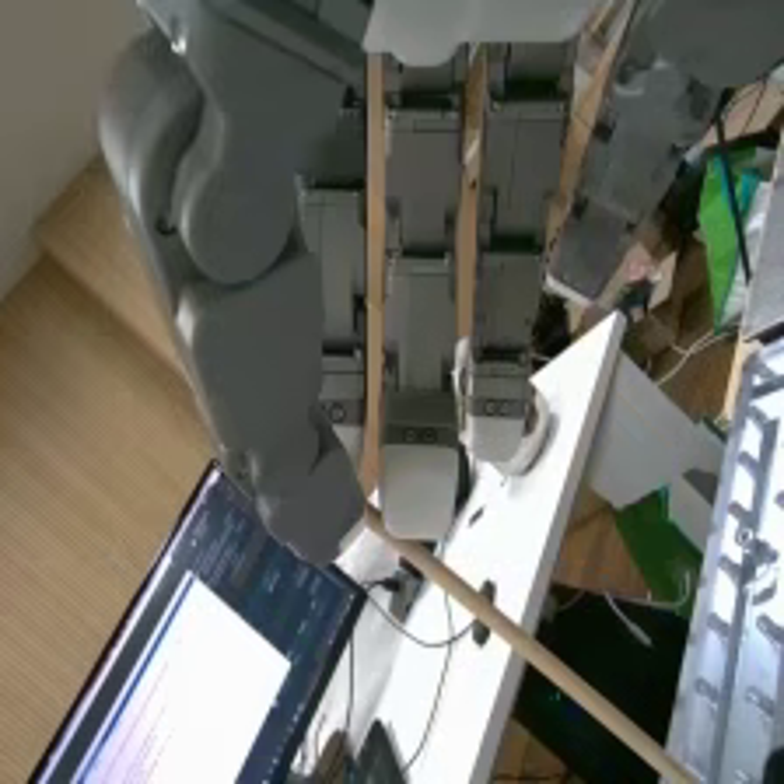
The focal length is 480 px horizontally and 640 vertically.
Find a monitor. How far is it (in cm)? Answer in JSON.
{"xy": [218, 666], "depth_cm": 76.2}
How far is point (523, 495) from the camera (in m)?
0.66
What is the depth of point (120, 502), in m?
2.30
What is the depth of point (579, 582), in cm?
165.1
